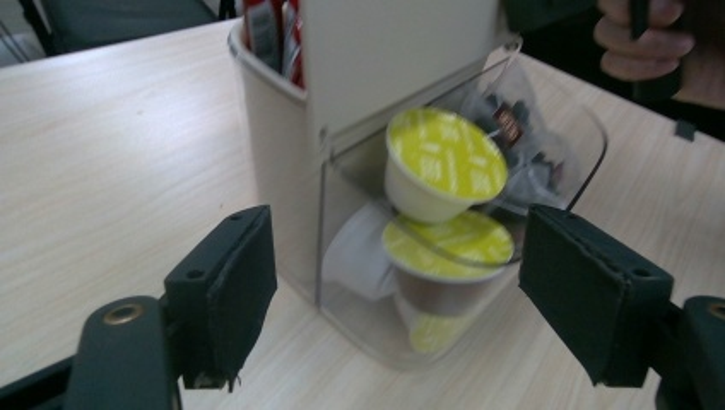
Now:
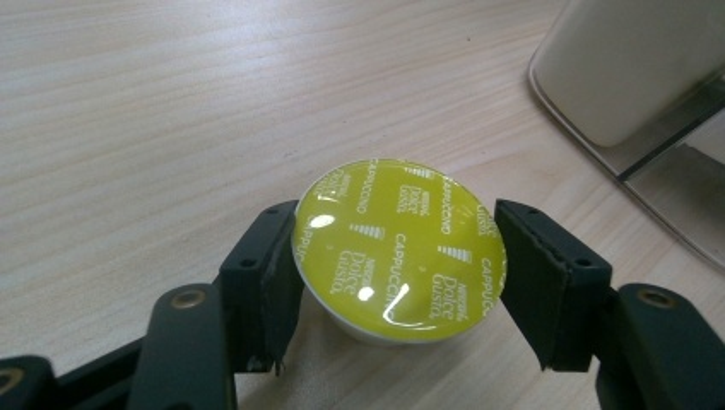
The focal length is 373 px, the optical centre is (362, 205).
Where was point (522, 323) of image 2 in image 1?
on the gripper
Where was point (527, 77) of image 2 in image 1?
hidden
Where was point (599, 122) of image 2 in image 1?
[296, 266]
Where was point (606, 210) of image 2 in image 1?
[308, 334]
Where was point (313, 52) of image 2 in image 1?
[78, 257]
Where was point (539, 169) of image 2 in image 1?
hidden
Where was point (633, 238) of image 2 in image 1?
[326, 352]
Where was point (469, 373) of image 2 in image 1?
out of view
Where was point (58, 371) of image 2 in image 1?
out of view
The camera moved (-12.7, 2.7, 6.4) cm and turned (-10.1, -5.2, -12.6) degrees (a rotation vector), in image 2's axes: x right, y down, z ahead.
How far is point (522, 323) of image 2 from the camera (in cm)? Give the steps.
Same point in image 1: it moves with the camera, so can't triangulate
Estimated depth ≈ 8.3 cm
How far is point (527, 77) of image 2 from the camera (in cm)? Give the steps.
Same point in image 1: hidden, so can't triangulate
Estimated depth ≈ 19.5 cm
